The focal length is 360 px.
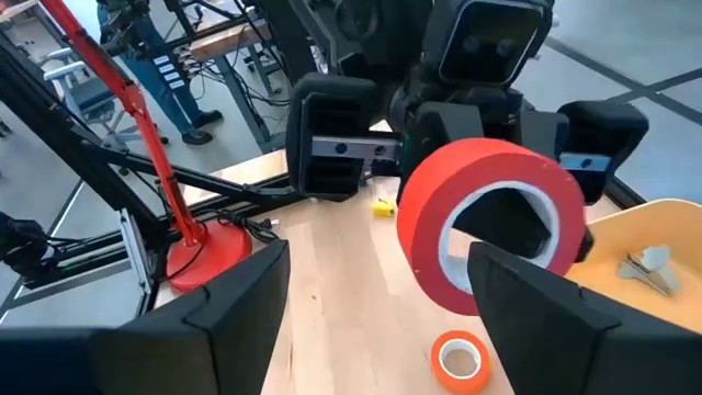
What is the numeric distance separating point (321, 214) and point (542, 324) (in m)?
0.567

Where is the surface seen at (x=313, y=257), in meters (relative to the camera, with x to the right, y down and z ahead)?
(-0.057, 0.097, 0.567)

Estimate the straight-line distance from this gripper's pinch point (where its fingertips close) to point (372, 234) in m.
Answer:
0.463

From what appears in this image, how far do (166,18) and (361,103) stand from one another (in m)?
2.179

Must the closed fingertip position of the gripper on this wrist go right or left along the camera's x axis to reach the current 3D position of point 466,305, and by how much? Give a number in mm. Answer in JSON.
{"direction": "right", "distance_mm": 34}

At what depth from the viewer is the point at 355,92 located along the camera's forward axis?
17.0 centimetres

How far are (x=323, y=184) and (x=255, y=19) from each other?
1.798 metres

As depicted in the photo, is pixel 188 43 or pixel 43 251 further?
pixel 188 43

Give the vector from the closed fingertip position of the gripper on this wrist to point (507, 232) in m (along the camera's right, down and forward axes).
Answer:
(0.051, -0.005, 0.029)

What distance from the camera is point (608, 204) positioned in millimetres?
491

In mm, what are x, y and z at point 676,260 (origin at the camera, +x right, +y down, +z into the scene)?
(374, 74, 404)

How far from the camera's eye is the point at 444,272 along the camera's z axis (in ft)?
0.419

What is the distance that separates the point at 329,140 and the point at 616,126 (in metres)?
0.153

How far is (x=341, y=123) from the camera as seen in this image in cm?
18.2

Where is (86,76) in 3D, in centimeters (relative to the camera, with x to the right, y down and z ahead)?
(-205.1, -93.4, 274.7)

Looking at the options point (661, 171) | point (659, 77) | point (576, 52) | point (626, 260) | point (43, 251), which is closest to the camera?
point (626, 260)

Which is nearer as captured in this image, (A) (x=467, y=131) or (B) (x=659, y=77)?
(A) (x=467, y=131)

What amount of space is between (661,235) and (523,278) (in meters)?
0.455

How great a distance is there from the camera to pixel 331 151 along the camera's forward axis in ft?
0.602

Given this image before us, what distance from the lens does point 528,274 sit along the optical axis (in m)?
0.080

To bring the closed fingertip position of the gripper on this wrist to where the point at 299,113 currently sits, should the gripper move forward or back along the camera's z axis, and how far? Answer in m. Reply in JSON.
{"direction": "forward", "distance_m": 0.063}

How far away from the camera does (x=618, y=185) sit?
1.608ft

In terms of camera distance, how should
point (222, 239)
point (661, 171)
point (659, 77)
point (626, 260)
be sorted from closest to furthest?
1. point (626, 260)
2. point (222, 239)
3. point (661, 171)
4. point (659, 77)

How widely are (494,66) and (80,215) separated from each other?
3.102 meters

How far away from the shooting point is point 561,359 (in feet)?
0.221

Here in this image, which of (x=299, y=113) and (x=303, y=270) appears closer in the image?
(x=299, y=113)

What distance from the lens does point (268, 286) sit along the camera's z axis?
8.4 cm
